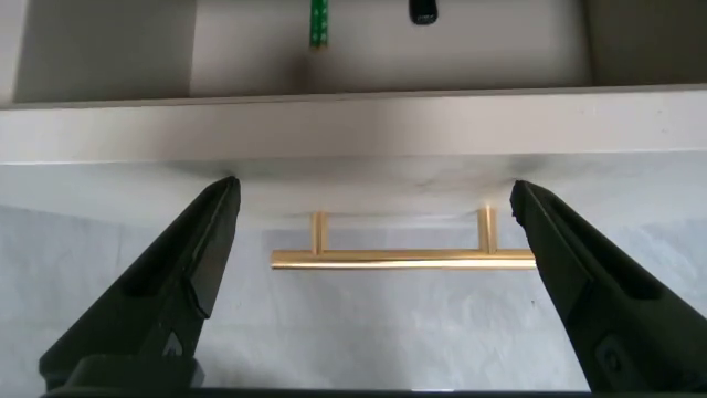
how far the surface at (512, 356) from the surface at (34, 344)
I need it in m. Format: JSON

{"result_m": 0.899}

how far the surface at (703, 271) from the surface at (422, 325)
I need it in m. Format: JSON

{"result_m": 0.475}

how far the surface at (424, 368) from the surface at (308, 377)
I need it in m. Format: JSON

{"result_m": 0.203}

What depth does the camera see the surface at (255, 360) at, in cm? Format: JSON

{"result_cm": 65.7}

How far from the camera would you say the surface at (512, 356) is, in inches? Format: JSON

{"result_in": 23.7}

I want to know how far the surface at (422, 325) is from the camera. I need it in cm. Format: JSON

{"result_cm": 62.6}

